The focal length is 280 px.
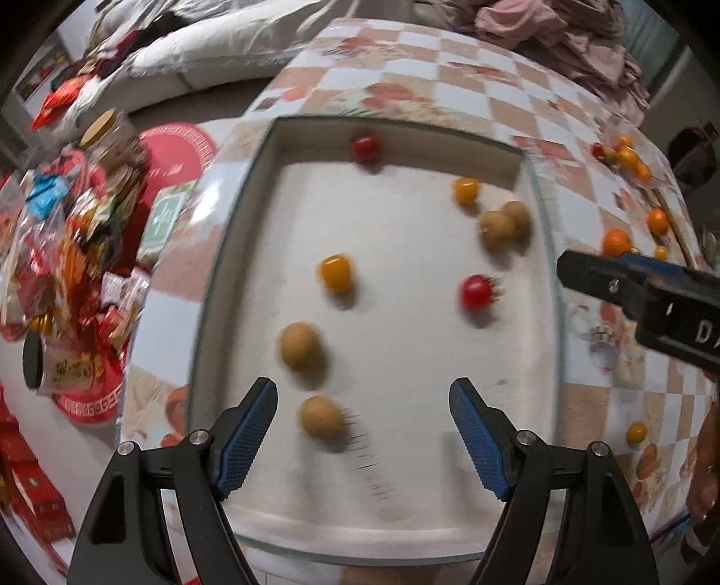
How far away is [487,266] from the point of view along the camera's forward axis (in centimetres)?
17.9

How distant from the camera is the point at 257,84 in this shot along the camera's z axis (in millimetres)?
989

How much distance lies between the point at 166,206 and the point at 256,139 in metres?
0.258

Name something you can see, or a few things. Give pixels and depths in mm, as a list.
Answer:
- brown longan (321, 416): 132 mm
- shallow white tray (405, 351): 162 mm

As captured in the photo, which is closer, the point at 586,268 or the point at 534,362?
the point at 586,268

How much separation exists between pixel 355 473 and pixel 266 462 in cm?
5.5

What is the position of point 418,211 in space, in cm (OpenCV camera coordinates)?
(4.0, -6.9, 18.9)

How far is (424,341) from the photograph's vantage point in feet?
0.538

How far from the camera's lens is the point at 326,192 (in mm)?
193

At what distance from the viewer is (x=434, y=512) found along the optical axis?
0.447 ft

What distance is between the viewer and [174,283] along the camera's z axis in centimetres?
17.7

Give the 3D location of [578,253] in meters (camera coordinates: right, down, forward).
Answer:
(0.096, -0.024, 0.094)

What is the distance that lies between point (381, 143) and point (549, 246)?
0.491 feet

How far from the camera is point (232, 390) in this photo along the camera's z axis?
0.508 ft

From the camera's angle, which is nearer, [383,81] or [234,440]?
[234,440]

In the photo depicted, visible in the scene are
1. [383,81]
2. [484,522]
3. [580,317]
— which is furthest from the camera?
[383,81]

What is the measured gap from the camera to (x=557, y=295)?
0.143 metres

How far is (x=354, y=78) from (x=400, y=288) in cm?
26.2
